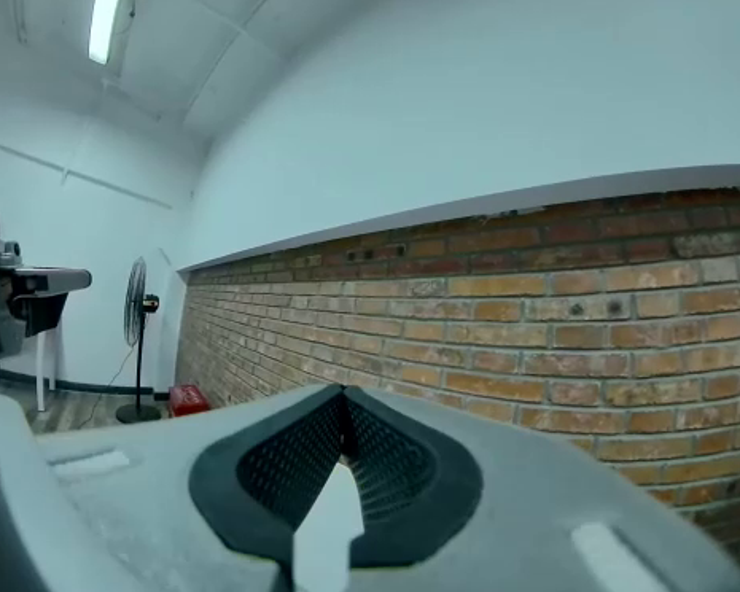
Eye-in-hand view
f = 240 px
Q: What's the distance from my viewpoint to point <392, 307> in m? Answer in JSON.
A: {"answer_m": 0.705}
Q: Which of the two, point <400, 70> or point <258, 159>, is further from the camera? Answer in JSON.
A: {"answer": "point <258, 159>"}
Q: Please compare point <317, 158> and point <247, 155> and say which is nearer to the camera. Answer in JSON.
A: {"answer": "point <317, 158>"}
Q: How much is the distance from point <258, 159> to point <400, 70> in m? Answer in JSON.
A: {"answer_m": 0.939}
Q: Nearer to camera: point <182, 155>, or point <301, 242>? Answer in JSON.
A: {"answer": "point <301, 242>"}
